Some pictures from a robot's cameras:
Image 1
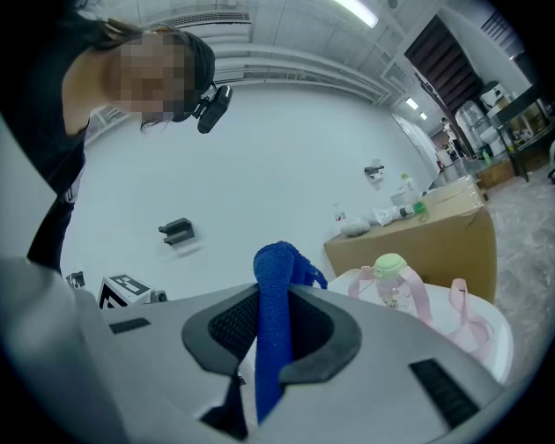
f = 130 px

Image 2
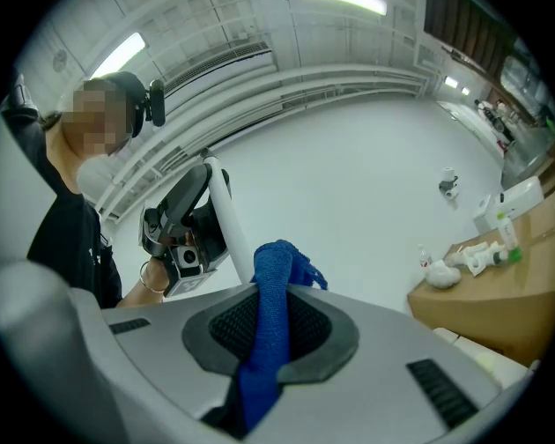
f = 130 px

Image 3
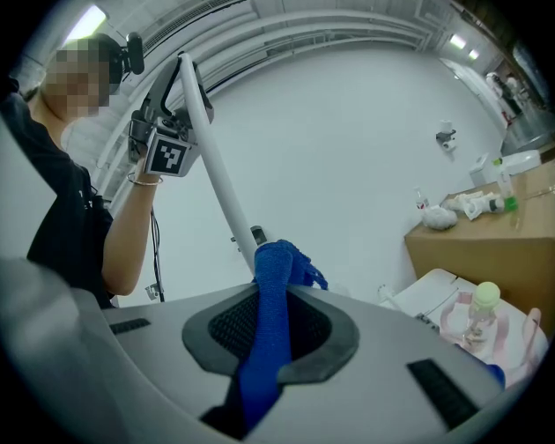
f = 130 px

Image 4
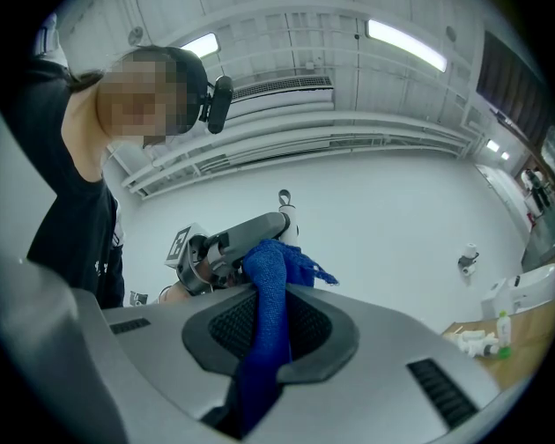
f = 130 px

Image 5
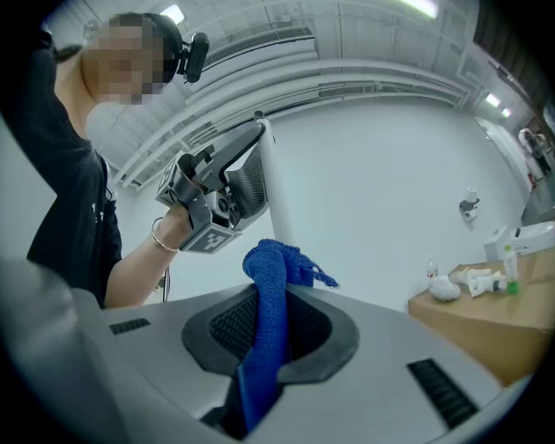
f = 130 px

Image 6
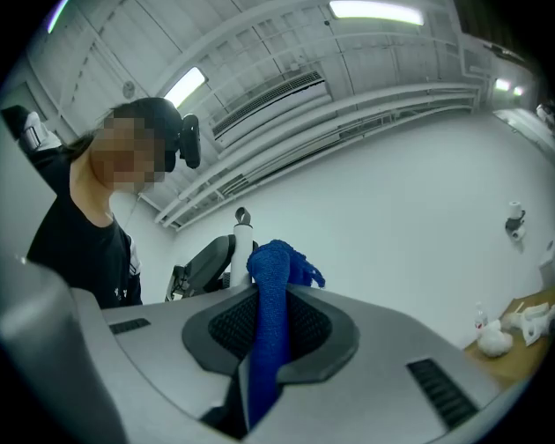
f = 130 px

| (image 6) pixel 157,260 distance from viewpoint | 1789 mm |
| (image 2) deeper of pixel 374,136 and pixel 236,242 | pixel 374,136 |
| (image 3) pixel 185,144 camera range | 149 mm |
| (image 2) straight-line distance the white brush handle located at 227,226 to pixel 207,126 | 1523 mm |
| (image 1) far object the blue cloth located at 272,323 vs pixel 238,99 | pixel 238,99 |
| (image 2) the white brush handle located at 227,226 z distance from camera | 141 mm |
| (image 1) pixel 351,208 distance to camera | 1015 mm |
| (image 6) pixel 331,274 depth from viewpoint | 762 mm |
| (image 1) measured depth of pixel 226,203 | 810 mm |
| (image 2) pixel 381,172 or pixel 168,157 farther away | pixel 168,157 |
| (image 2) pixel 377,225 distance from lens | 724 mm |
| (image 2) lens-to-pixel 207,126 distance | 1093 mm |
